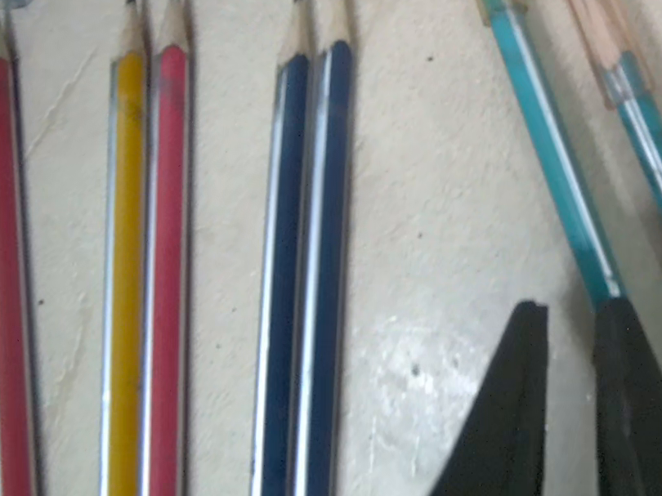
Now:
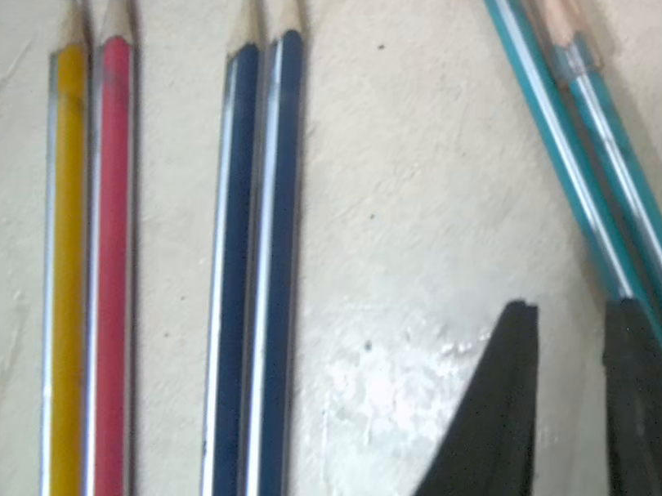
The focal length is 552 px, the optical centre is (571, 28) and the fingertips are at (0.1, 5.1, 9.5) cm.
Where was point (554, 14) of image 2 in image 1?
[600, 32]
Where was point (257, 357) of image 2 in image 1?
[304, 375]
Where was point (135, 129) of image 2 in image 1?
[190, 138]
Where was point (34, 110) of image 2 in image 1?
[98, 116]
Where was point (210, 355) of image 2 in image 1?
[259, 371]
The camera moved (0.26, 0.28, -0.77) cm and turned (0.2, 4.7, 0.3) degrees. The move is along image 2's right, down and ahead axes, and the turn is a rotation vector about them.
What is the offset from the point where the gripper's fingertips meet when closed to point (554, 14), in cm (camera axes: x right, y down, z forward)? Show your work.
In image 1: (600, 32)
Lens distortion: small, but non-square pixels can throw off triangulation
Depth ≈ 12.2 cm
Right of the camera = (x - centre x) · depth / focal length = (554 - 571) · 12.2 / 552 = -0.4 cm
Down from the camera = (y - centre y) · depth / focal length = (14 - 28) · 12.2 / 552 = -0.3 cm
From the fingertips = (right, down, depth) - fingertips = (-0.4, -0.3, 12.2) - (0.1, 5.1, 9.5) = (-0.5, -5.4, 2.7) cm
Would the fingertips close on that exact spot? no
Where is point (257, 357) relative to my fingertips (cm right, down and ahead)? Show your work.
In image 1: (304, 375)
Lens distortion: small
Corrected for the turn = (304, 375) rotated by (-0.2, -4.7, -0.3) degrees = (247, 395)
Parallax in y = 395 - 357 = 38 px
Pixels from centre = 395 - 28 = 367 px
Depth = (focal length · move down - pixels from centre · move ahead) / parallax = (552 · 0.28 - 367 · (-0.77)) / 38 = (154.56 - (-282.59)) / 38 = 437.15 / 38 = 11.5 cm
Right of the camera ≈ -6.6 cm
Down from the camera ≈ 6.4 cm
From the fingertips = (right, down, depth) - fingertips = (-6.6, 6.4, 11.5) - (0.1, 5.1, 9.5) = (-6.7, 1.3, 2.0) cm
Would the fingertips close on that exact spot? no
